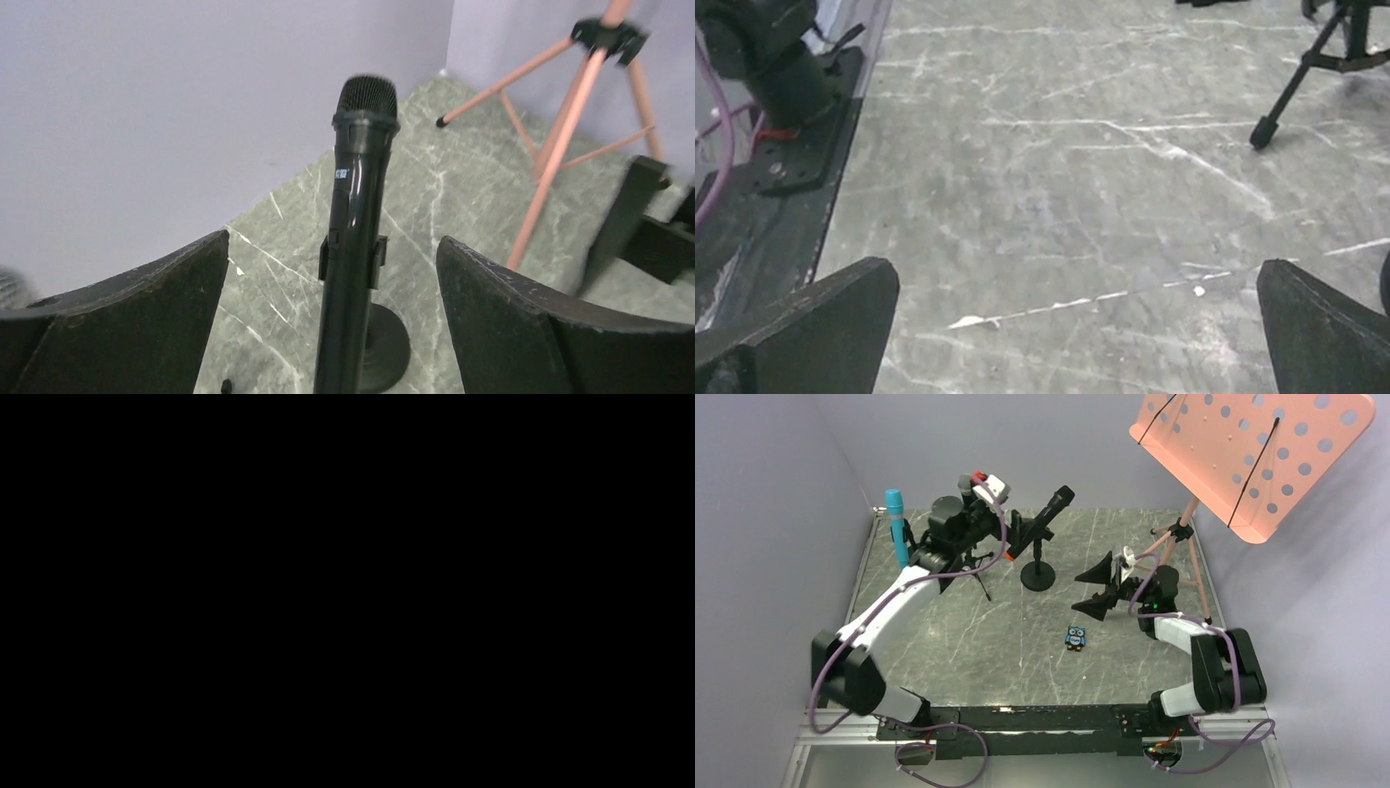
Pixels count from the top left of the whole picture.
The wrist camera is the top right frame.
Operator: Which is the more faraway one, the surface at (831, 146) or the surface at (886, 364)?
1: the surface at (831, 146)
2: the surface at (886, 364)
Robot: 1
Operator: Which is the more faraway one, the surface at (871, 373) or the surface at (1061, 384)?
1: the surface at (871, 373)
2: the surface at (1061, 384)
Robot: 2
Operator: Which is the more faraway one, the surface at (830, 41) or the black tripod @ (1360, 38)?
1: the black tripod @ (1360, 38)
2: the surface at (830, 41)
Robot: 2
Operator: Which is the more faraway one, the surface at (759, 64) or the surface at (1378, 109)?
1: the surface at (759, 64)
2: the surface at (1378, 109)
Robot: 1
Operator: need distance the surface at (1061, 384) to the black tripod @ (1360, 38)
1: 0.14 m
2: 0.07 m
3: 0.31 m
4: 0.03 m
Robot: 3
